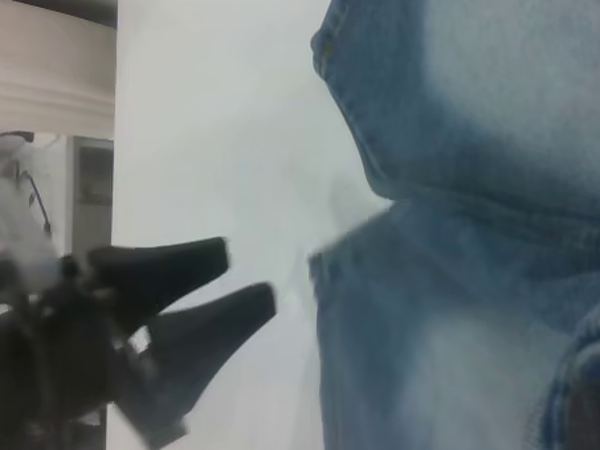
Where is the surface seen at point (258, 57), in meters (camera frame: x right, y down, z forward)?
(-0.032, -0.130, 0.625)

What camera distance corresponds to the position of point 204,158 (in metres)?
0.719

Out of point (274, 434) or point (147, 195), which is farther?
point (147, 195)

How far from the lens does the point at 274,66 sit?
602 millimetres

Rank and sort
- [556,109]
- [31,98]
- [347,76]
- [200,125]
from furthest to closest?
[31,98], [200,125], [347,76], [556,109]

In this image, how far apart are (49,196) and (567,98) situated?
5.437 feet

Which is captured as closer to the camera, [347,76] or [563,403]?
[563,403]

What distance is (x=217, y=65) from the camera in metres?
0.693

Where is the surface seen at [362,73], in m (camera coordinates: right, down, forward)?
(0.039, -0.095, 0.500)

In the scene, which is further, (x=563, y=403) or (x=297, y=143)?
(x=297, y=143)

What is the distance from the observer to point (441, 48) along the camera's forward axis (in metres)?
0.433

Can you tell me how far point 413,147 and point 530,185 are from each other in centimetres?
9.4

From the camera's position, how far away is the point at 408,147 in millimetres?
458

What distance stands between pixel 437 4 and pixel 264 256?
0.823 ft

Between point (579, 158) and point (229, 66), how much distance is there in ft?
1.259

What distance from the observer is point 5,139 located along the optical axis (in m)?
2.114

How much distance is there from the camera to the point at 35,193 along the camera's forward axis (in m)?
1.972

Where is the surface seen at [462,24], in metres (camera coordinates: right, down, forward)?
(0.085, -0.105, 0.418)

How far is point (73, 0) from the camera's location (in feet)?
3.423

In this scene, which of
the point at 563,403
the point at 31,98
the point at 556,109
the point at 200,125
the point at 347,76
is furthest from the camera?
the point at 31,98

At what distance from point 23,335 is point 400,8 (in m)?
0.270

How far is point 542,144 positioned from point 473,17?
0.281ft

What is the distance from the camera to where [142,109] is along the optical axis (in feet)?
2.853
